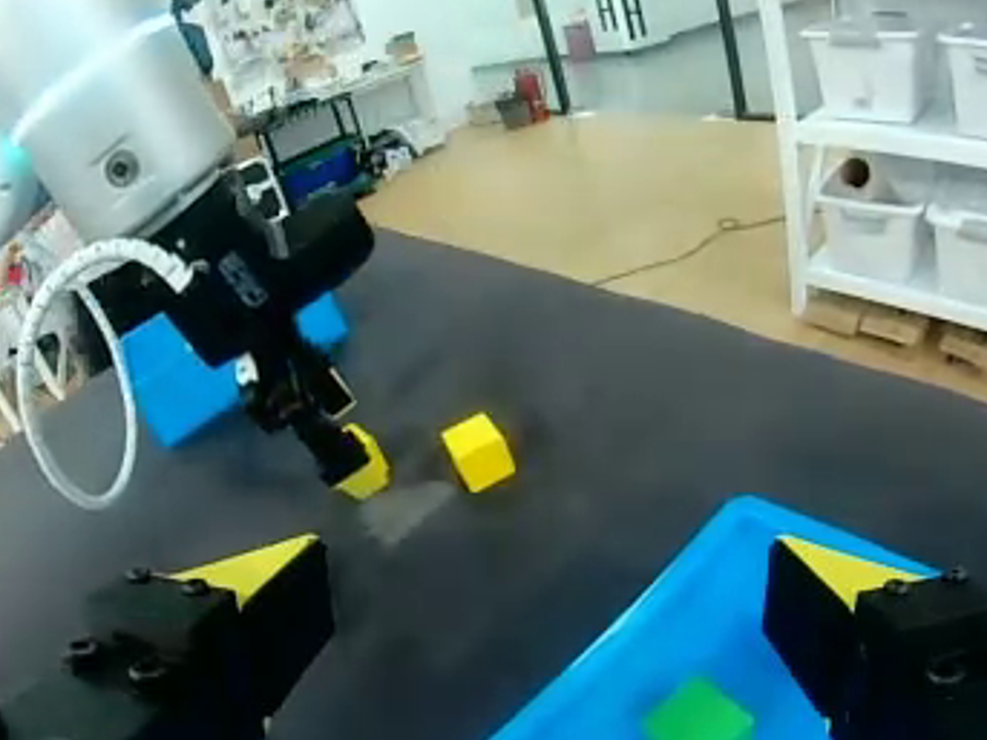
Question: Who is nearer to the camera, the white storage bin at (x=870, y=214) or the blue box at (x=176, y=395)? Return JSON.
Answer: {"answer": "blue box"}

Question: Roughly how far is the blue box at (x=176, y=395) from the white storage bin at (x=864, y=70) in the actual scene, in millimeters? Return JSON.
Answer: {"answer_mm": 1409}

